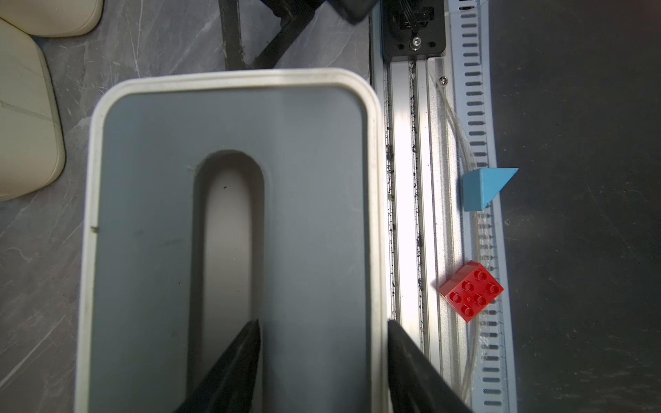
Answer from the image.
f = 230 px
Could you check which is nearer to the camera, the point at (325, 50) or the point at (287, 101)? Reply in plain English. Going with the point at (287, 101).
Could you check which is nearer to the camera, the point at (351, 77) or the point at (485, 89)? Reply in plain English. Going with the point at (351, 77).
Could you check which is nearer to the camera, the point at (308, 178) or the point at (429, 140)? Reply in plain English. Going with the point at (308, 178).
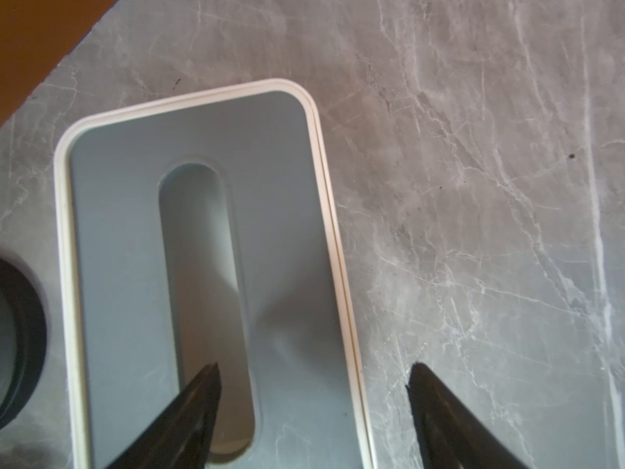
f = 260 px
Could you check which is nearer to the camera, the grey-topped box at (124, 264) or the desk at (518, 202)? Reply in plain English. Going with the grey-topped box.
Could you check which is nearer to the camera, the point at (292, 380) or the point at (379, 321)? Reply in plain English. Going with the point at (292, 380).
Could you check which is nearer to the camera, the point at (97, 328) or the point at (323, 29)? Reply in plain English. Going with the point at (97, 328).
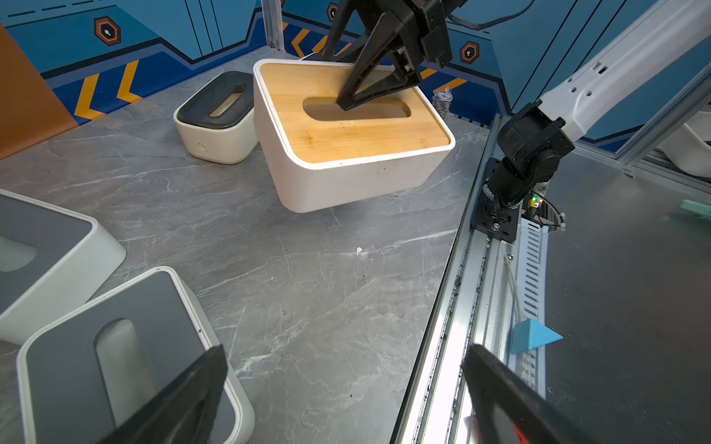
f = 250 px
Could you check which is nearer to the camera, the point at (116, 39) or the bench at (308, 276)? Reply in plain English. Going with the bench at (308, 276).
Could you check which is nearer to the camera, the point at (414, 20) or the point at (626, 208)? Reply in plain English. Going with the point at (414, 20).
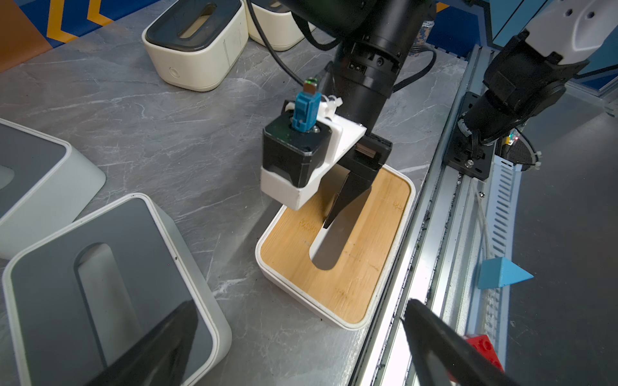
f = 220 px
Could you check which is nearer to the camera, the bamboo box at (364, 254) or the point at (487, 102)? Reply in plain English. Going with the bamboo box at (364, 254).
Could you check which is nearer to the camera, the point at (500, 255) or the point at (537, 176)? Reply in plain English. Going with the point at (500, 255).
